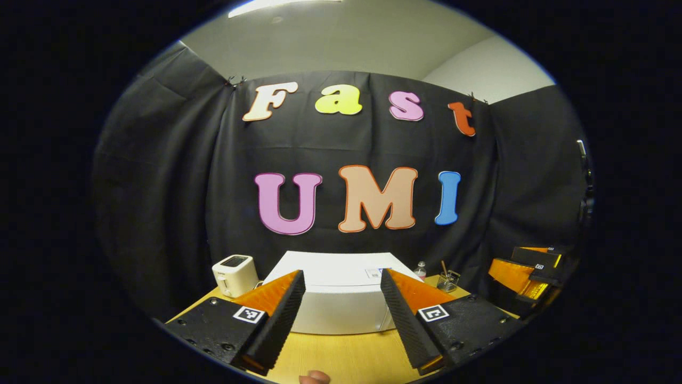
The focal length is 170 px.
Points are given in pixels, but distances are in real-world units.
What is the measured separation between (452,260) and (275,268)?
859 mm

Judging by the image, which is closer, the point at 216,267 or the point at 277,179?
the point at 216,267

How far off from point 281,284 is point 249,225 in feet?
2.213

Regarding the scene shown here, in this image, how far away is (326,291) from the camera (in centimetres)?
31.5

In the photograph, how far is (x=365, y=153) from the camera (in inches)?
27.65

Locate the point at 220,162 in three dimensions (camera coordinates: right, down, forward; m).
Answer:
(-0.585, -0.177, 0.660)

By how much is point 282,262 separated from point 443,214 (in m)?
0.720

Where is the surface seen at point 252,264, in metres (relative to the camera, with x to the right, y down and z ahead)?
(-0.394, 0.349, 0.618)

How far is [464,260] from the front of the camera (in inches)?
28.42

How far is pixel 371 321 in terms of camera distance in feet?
1.037

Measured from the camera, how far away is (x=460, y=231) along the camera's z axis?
2.310 feet

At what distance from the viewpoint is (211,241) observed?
625 mm

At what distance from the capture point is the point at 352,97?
0.710 meters

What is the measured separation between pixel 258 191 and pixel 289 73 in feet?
2.556

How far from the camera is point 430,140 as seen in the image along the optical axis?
0.721 meters

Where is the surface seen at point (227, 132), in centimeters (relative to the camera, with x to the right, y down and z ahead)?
(-57.9, -36.0, 66.4)

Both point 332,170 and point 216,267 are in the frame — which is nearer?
point 216,267

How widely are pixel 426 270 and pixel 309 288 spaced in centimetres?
67.5

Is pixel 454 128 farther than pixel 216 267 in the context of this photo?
Yes

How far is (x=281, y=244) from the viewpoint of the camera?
0.681 metres

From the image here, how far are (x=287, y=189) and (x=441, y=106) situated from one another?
0.977 meters
